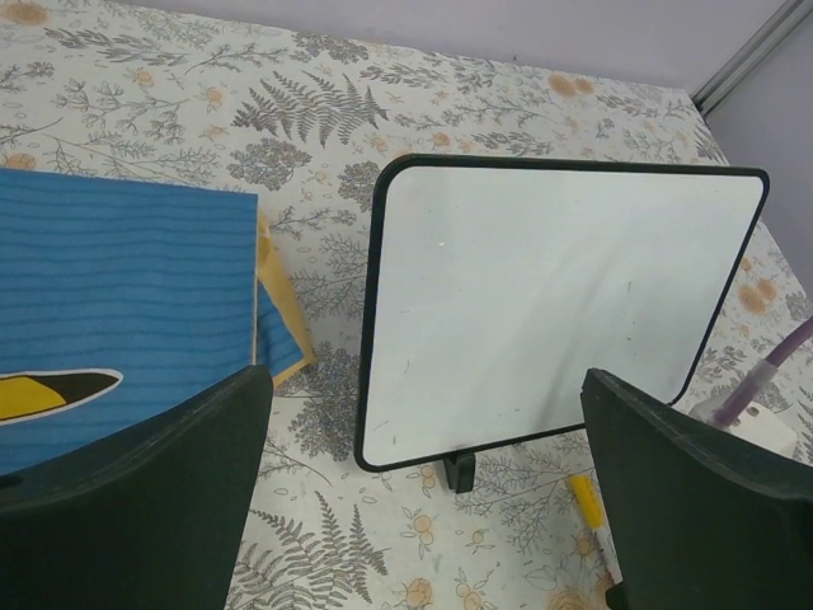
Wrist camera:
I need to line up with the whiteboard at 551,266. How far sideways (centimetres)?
Right by 7.3 cm
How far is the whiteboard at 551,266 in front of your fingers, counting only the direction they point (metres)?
0.159 m
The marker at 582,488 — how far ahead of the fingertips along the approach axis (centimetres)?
8.7 cm
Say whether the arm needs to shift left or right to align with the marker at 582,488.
Right
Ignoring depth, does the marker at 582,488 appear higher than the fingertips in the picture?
No
